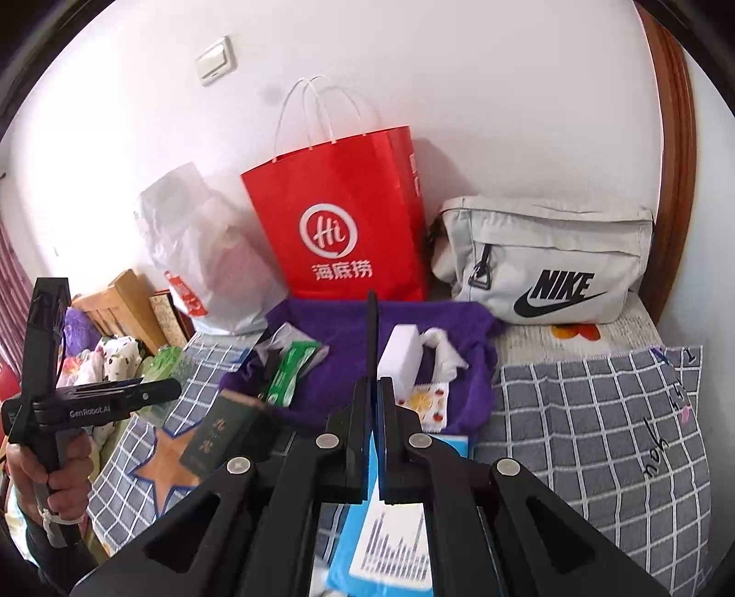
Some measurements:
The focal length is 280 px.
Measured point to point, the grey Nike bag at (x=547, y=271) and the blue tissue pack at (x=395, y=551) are 14 in apart.
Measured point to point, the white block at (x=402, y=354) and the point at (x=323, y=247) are 8 in apart.
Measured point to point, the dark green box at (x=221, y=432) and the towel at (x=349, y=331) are 10 in apart.
